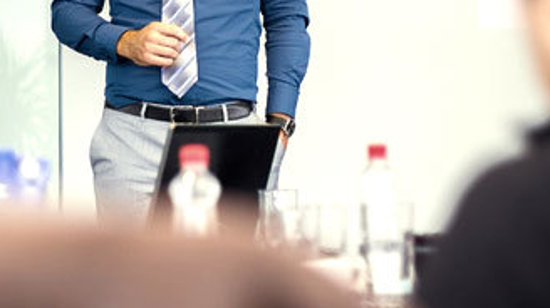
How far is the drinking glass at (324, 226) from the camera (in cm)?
270.9
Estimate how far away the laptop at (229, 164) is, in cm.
288.5
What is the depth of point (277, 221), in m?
2.71
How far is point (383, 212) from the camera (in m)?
2.76
